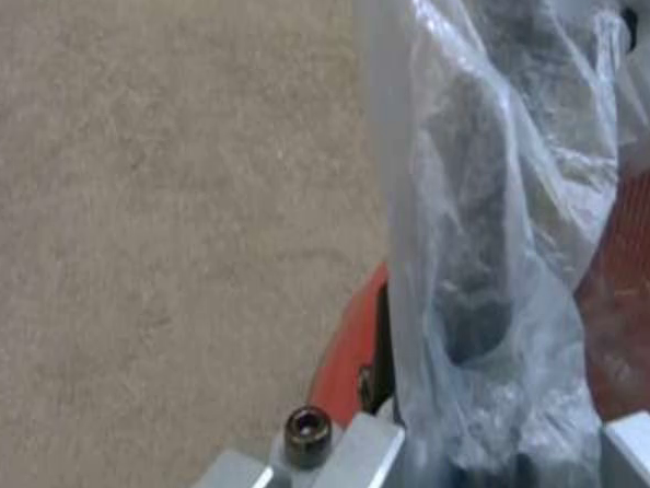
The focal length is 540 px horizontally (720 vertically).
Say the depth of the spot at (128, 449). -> 15.7 in.
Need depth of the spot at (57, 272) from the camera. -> 16.9 in.
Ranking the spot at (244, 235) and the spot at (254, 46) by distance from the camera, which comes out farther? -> The spot at (254, 46).
